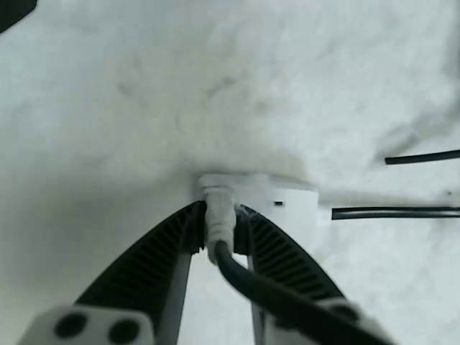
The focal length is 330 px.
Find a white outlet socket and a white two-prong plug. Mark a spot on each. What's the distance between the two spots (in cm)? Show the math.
White outlet socket: pixel (276, 198), depth ≈ 13.6 cm
White two-prong plug: pixel (218, 222), depth ≈ 12.0 cm
Offset across the image ≈ 2.5 cm
Depth offset = 13.6 - 12.0 = 1.6 cm
Total distance = √(offset across the image² + depth offset²) = √(2.5² + 1.6²) = 3.0 cm
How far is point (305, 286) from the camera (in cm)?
9.0
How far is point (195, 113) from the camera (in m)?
0.14
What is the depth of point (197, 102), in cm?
13.4
